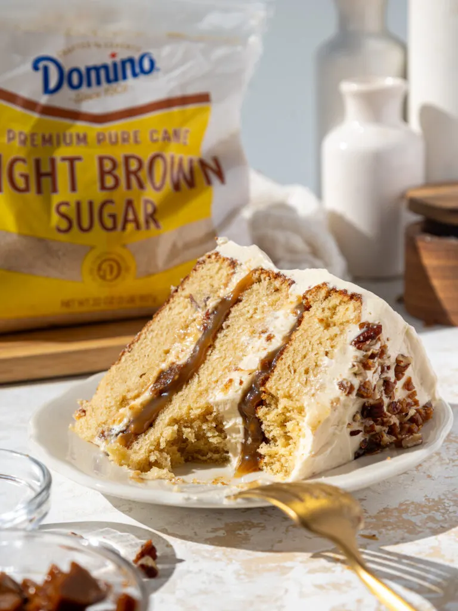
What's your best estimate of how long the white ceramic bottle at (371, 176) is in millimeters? Around 112 millimetres long.
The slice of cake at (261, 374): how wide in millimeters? Looks like 83 millimetres.
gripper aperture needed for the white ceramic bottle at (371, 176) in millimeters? Roughly 56 millimetres.
